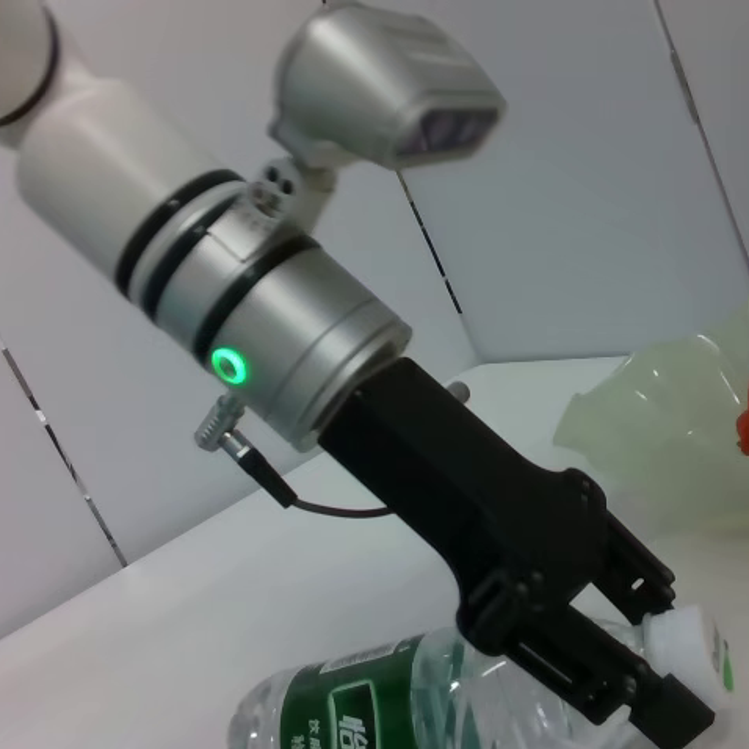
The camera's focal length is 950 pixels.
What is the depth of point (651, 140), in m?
0.657
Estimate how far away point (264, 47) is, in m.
0.891
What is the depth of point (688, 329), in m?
0.719
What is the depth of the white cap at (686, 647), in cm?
32.0
